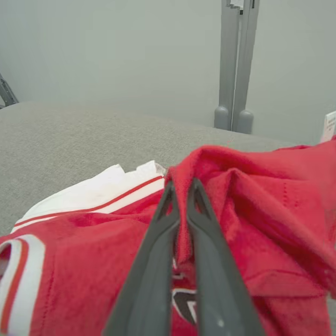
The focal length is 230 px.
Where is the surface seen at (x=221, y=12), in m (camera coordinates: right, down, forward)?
(0.113, -0.333, 0.482)

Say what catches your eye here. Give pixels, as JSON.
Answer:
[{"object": "garment", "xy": [277, 206]}]

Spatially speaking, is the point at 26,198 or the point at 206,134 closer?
the point at 26,198

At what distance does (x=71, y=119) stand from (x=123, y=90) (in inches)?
15.00

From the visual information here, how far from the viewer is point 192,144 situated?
323 millimetres

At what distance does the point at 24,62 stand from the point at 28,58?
1.39 inches

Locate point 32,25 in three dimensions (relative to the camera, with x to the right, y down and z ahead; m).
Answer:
(-0.448, -0.470, 0.754)

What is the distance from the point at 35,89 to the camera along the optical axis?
979 millimetres

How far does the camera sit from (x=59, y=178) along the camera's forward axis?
0.952 feet

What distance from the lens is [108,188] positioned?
9.56 inches

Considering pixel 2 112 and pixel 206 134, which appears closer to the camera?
pixel 206 134

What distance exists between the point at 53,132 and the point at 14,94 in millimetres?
929

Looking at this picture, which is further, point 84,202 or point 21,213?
point 21,213

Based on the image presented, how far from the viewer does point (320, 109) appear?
1.675ft

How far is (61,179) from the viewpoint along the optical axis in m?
0.290

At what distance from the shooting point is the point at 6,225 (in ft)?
0.813

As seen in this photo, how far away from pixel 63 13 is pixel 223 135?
643 mm

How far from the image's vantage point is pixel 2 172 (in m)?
0.315
